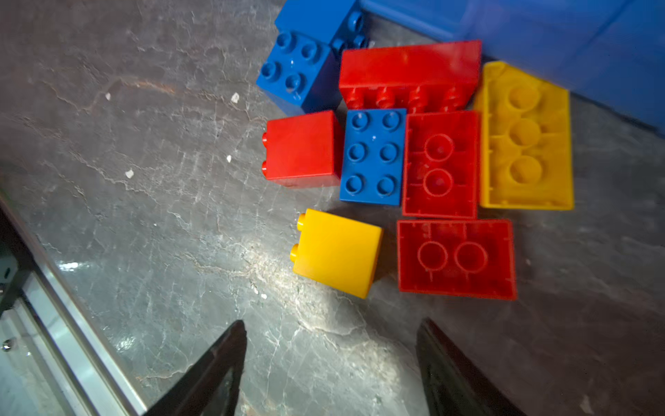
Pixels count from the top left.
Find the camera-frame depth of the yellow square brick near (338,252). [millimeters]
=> 113
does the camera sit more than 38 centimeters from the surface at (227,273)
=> no
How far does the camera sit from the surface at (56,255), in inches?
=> 8.6
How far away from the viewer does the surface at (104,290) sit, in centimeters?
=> 19.8
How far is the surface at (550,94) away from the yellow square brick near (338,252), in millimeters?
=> 116
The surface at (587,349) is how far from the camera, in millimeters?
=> 108
